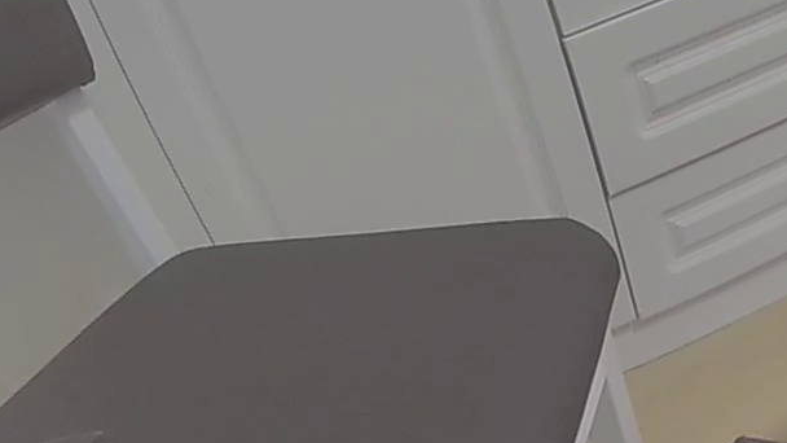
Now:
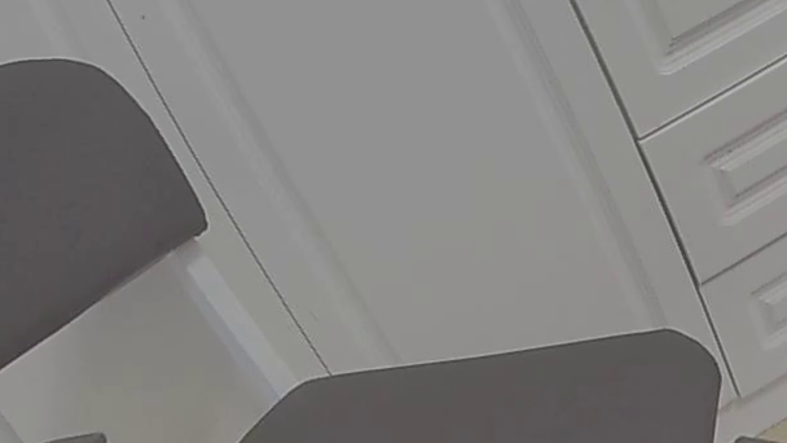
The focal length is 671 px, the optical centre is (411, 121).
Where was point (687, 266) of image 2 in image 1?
[599, 174]
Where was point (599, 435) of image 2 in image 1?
[482, 317]
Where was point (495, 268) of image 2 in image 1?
[400, 154]
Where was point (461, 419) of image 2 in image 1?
[338, 292]
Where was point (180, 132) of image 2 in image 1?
out of view
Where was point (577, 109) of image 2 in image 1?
out of view
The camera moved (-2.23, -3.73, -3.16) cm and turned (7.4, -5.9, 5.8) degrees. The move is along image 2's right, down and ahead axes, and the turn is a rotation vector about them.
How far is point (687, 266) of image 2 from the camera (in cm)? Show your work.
In image 1: (599, 174)
Lens distortion: too large to triangulate
Depth by eye ≈ 69.2 cm
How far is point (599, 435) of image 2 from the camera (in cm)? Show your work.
In image 1: (482, 317)
Lens distortion: too large to triangulate
Depth by eye ≈ 32.6 cm
